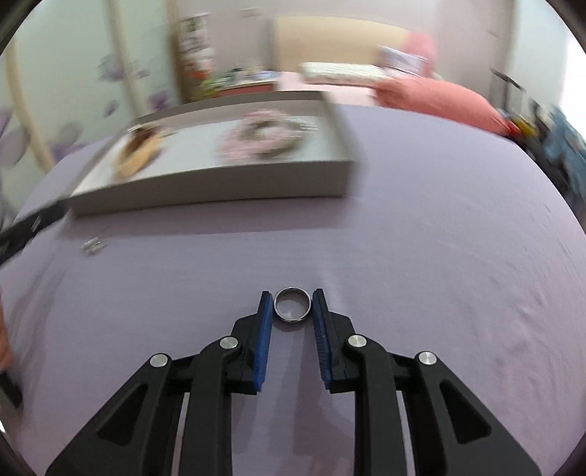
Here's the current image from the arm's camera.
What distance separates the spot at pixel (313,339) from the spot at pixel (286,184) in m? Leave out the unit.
0.113
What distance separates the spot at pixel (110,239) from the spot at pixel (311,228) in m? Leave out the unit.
0.184
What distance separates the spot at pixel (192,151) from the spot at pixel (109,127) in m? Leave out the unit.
1.265
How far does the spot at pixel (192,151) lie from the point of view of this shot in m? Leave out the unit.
0.252
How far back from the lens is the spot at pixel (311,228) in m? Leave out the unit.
0.167
